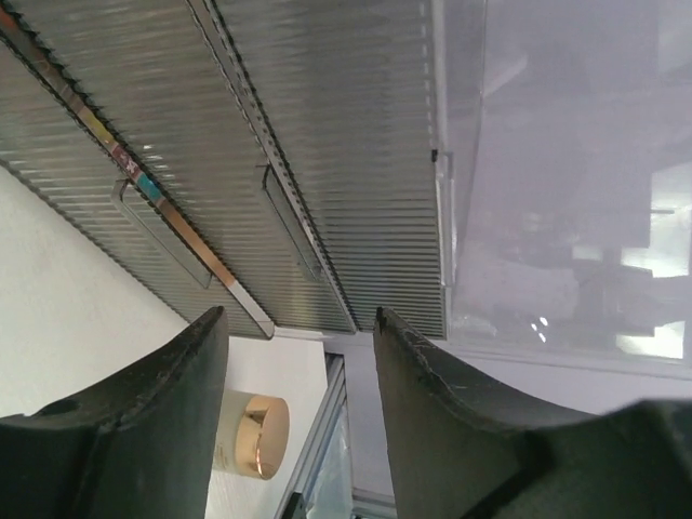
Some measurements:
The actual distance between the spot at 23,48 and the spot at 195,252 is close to 3.8 inches.
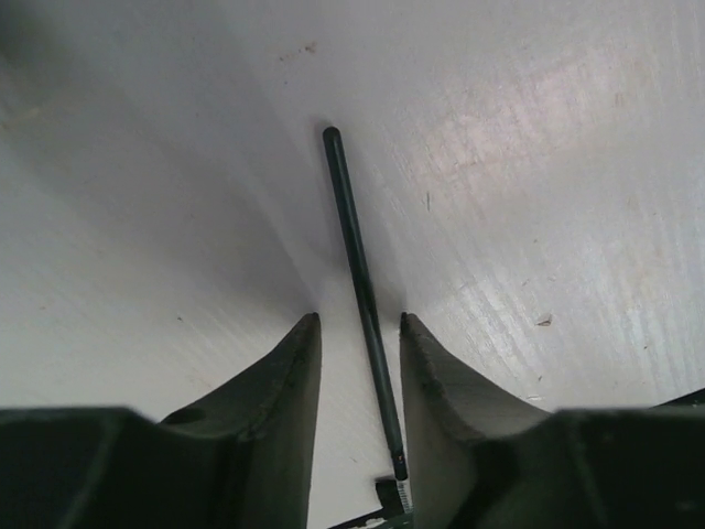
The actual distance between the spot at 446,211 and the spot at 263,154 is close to 2.0 inches.
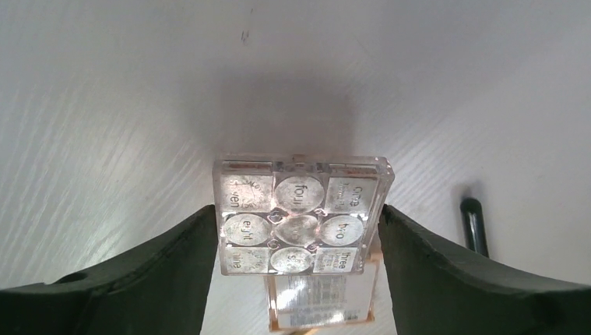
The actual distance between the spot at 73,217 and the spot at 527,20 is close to 8.6 inches.
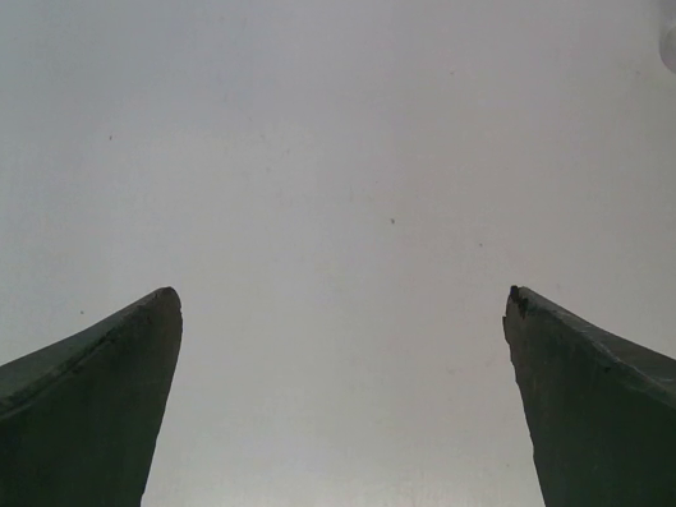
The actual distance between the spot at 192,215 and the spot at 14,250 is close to 4.0 inches.
